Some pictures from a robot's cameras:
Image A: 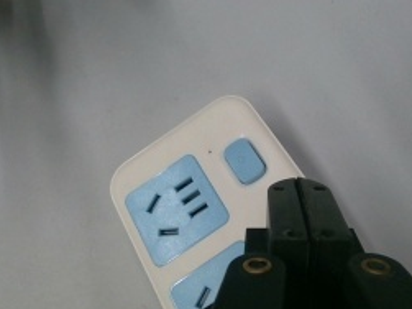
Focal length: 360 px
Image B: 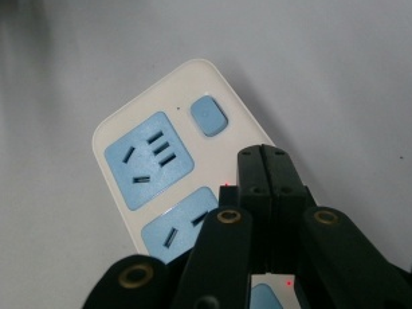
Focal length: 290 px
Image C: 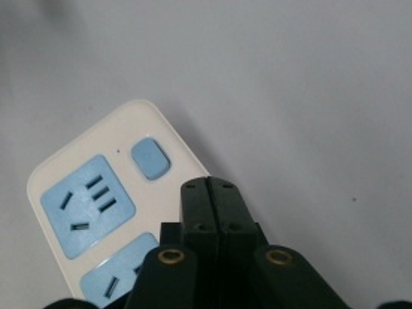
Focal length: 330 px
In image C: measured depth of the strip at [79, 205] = 5 inches.
